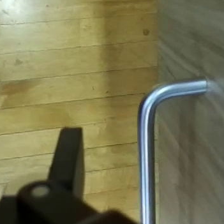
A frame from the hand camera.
(1) Tell me how far into the scene the spot at pixel [123, 82] sits, measured from the camera. Measure in centimeters.
Solution: ~99cm
(2) Need depth of the spot at pixel [45, 180] from the camera. Measure in centimeters.
Solution: ~12cm
(3) Let me check the distance from the spot at pixel [80, 37] to the spot at pixel [56, 59]. Measure in centimeters.
Solution: ~6cm
(4) How far do you reckon the spot at pixel [45, 180] is from the spot at pixel [38, 63]? Measure in centimeters.
Solution: ~84cm
(5) What's the camera's distance to the spot at pixel [145, 67]? Measure in centimeters.
Solution: ~99cm
(6) Camera distance of the spot at pixel [56, 59]? Measure in centimeters.
Solution: ~94cm
